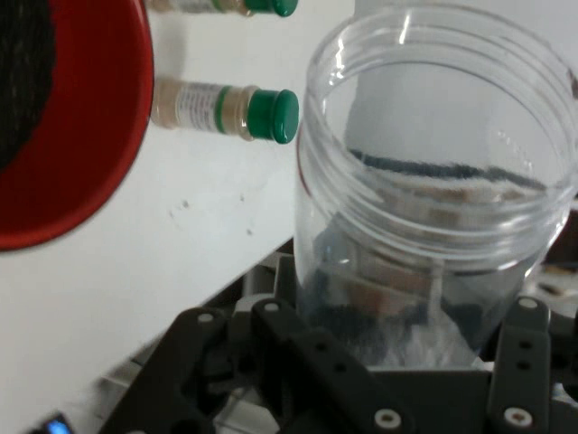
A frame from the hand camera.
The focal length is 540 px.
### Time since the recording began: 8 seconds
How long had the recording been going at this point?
The recording had been going for 8 seconds.

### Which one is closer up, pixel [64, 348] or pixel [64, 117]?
Pixel [64, 117]

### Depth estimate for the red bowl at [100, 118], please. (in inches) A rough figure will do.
Approx. 11 inches

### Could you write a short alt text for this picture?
A robot gripper holds a clear plastic jar beside a white table with green-capped bottles and a red bowl.

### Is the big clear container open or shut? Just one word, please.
Open

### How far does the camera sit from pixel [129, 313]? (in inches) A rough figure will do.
Approx. 16 inches

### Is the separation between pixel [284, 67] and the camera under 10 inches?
No

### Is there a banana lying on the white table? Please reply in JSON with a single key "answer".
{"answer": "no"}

